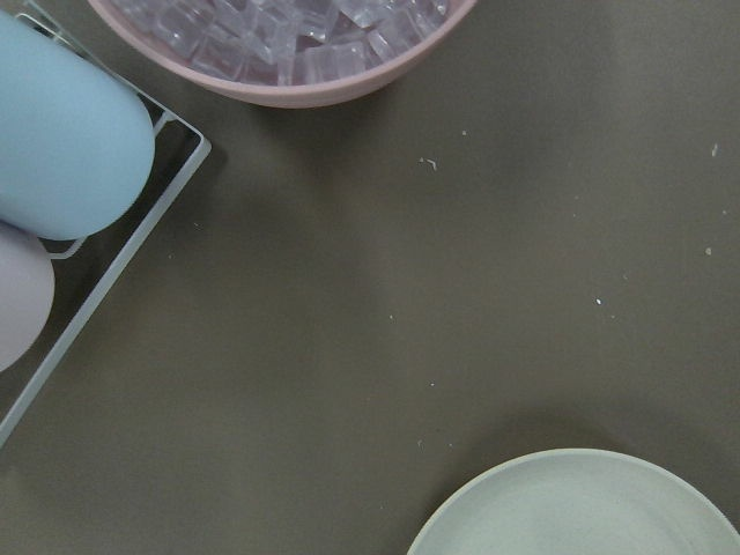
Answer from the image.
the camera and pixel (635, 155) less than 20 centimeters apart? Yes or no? no
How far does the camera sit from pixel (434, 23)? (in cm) 26.1 centimeters
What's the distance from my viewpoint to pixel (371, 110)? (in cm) 31.4 centimeters
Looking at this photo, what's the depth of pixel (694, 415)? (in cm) 30.9 centimeters
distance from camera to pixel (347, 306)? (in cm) 31.0 centimeters
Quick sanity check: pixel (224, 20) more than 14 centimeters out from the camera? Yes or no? yes
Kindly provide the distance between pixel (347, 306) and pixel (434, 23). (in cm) 15.5 centimeters
